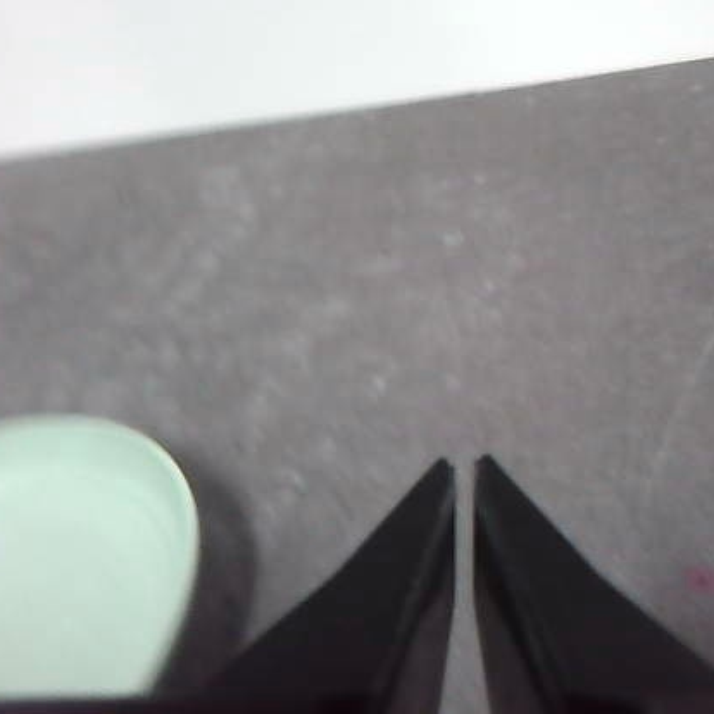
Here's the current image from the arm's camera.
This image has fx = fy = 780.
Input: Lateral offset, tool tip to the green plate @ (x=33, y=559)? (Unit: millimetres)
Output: 166 mm left
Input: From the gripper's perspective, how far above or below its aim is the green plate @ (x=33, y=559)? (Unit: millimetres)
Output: 132 mm down
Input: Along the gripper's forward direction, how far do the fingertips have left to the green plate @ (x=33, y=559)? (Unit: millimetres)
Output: 141 mm
